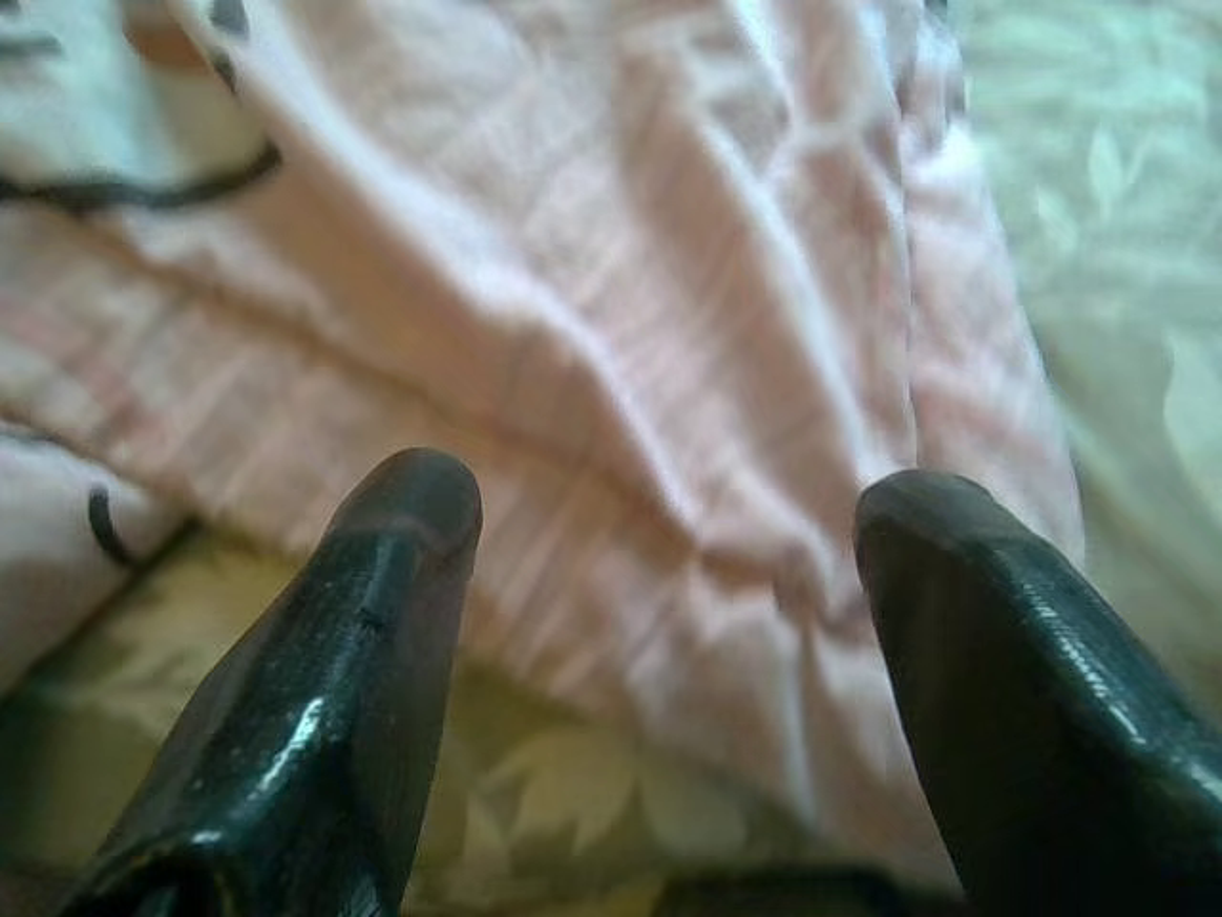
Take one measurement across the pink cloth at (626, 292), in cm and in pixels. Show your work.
Real size ≈ 25.5 cm
Endpoints: (238, 88), (1079, 531)
Apparent size = sqrt((1079 - 238)^2 + (531 - 88)^2) = 951 px
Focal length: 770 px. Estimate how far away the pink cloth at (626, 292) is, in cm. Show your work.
Distance from the camera = focal length * real size / apparent size = 770 * 25.5 / 951 = 20.6 cm
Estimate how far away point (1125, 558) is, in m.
0.209
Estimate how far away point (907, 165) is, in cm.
23.3
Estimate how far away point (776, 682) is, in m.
0.183
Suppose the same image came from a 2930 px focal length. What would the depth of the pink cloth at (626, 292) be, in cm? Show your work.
Distance from the camera = focal length * real size / apparent size = 2930 * 25.5 / 951 = 78.6 cm
